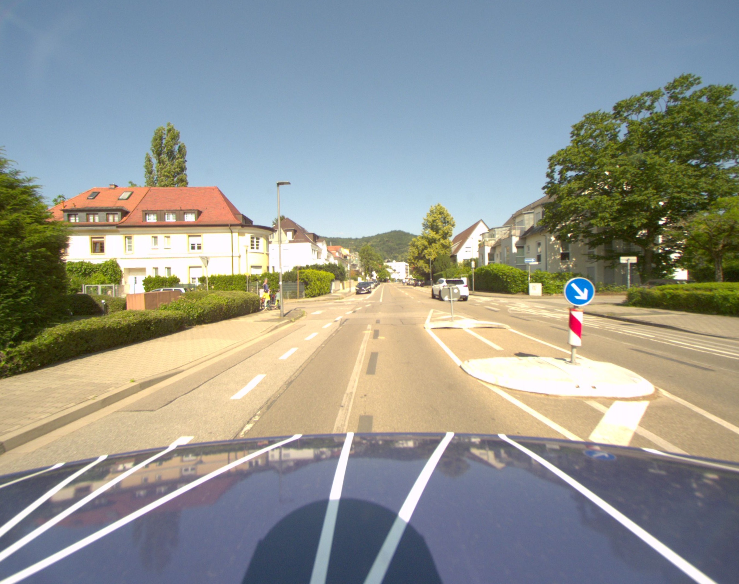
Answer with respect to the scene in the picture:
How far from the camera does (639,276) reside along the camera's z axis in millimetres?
28666

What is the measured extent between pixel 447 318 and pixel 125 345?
9.64 metres

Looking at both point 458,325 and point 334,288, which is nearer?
point 458,325

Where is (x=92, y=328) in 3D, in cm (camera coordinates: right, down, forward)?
(-580, 75, 583)

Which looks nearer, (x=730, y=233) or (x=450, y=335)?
(x=450, y=335)

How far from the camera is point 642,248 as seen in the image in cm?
2860

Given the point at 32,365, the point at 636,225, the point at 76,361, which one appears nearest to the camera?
the point at 32,365

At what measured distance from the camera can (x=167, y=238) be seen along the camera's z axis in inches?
1095

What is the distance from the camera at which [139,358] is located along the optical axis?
6.23 meters

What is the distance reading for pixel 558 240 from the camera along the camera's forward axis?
3035 centimetres

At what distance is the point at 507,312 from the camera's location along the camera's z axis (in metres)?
13.1

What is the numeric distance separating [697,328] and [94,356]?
1564 cm

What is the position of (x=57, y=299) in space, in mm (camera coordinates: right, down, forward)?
(-6692, 161, 5896)

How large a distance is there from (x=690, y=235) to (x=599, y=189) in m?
11.6

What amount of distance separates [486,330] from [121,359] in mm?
8922

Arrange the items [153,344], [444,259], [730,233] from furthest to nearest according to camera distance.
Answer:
[444,259], [730,233], [153,344]

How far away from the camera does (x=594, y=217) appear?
69.5 feet

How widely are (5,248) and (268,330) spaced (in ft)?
20.6

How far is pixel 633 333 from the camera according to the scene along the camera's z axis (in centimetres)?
844

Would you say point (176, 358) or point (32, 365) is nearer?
point (32, 365)

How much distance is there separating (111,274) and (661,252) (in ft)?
155

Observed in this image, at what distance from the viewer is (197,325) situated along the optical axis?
32.6ft

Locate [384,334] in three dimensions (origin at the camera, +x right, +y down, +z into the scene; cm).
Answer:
(37, 116, 821)
